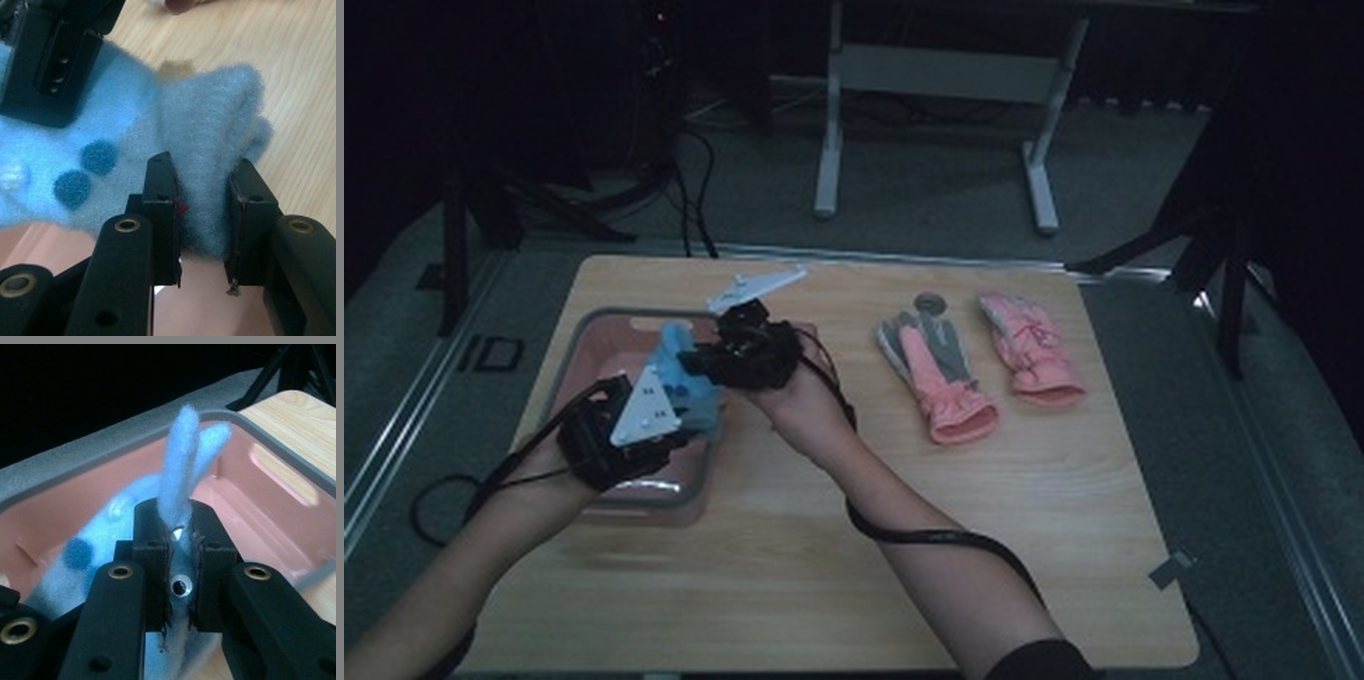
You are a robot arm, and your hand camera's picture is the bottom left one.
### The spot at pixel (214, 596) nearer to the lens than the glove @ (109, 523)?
Yes

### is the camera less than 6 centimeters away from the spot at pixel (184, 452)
No

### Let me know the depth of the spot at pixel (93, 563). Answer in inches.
Around 3.7 inches

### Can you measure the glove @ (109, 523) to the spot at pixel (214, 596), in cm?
Around 4.2 centimeters

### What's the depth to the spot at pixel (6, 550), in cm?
Around 27.1 centimeters

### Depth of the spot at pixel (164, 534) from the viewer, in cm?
Around 8.4 centimeters

